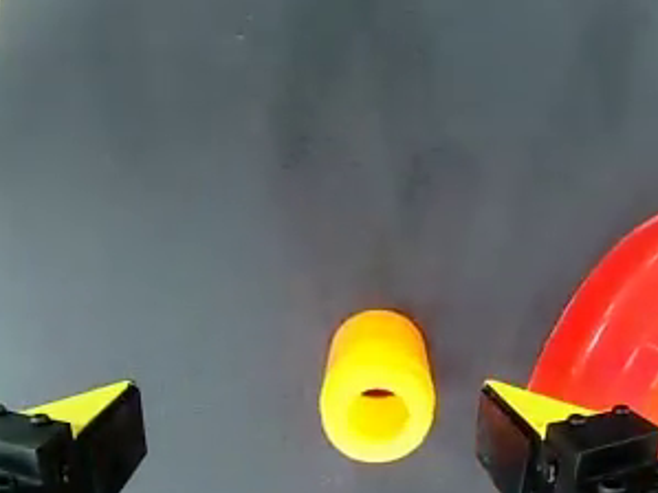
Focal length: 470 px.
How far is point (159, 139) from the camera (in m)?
0.161
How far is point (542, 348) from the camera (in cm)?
14.2
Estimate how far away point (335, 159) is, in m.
0.153
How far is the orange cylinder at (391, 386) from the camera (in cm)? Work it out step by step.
Actual size ≈ 2.4 cm
Edges: (322, 386), (432, 386)
Size in the image = 432 - 322 = 110 px
Distance = focal length * actual size / size in the image = 470 * 2.4 / 110 = 10.3 cm
